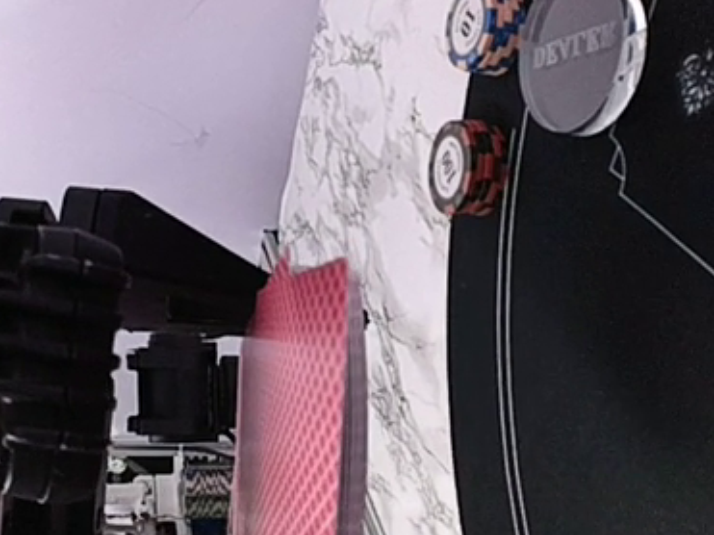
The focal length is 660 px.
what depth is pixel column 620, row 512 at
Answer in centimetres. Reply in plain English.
Roughly 18.7 cm from the viewpoint.
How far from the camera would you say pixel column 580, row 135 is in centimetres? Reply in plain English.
That's 21.8 cm.
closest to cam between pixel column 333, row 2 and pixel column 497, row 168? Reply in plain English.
Going with pixel column 497, row 168.
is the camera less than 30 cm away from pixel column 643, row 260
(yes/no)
Yes.
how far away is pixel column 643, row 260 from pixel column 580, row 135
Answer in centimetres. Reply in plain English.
My estimate is 5.4 cm.
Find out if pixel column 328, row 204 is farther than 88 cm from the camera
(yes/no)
No.
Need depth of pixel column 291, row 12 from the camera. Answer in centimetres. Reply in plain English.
I'd say 60.7 cm.
